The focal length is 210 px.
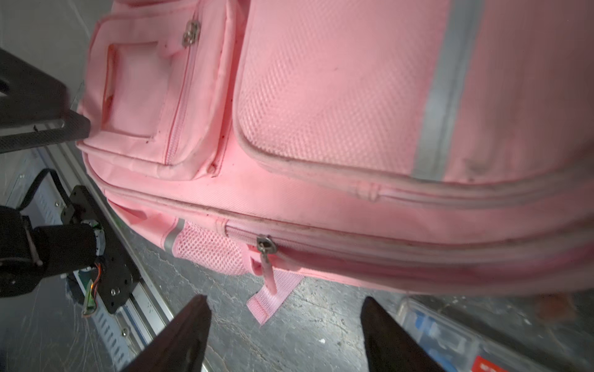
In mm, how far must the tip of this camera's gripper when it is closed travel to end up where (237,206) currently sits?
58

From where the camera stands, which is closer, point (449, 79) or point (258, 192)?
point (449, 79)

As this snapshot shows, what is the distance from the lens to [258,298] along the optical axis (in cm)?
22.1

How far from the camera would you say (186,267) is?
26.1 centimetres

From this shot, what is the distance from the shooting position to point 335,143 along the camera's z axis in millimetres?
86

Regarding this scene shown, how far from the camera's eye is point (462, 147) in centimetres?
7.0

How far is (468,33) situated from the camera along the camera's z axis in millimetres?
73

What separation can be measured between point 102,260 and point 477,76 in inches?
16.92

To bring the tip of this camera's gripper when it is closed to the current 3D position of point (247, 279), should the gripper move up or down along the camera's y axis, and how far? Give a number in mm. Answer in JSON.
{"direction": "down", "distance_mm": 45}

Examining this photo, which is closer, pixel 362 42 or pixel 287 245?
pixel 362 42

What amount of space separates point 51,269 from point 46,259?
0.014 metres

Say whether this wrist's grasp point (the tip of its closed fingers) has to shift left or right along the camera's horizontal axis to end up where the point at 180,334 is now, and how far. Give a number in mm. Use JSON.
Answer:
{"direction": "left", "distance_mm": 34}

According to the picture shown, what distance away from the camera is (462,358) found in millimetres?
157

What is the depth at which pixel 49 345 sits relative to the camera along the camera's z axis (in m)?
0.355

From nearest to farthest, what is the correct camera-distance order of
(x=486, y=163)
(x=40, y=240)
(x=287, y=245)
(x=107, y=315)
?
(x=486, y=163), (x=287, y=245), (x=40, y=240), (x=107, y=315)

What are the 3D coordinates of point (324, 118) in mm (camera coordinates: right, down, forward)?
(17, -27, 90)

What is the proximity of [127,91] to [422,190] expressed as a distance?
21.4 centimetres

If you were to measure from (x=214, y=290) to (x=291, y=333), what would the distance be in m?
0.099

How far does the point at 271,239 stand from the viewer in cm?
11.8

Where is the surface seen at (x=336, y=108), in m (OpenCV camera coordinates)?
(0.022, -0.030, 0.088)

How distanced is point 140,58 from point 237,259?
0.166 meters

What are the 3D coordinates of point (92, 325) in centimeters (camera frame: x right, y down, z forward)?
(-29.1, 19.9, 31.6)

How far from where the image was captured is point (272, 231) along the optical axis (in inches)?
4.58

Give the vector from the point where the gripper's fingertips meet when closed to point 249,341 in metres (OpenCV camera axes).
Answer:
(-0.037, 0.105, 0.128)

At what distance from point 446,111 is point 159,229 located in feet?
0.685

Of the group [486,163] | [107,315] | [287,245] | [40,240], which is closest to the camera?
[486,163]

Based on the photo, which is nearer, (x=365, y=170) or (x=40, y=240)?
(x=365, y=170)
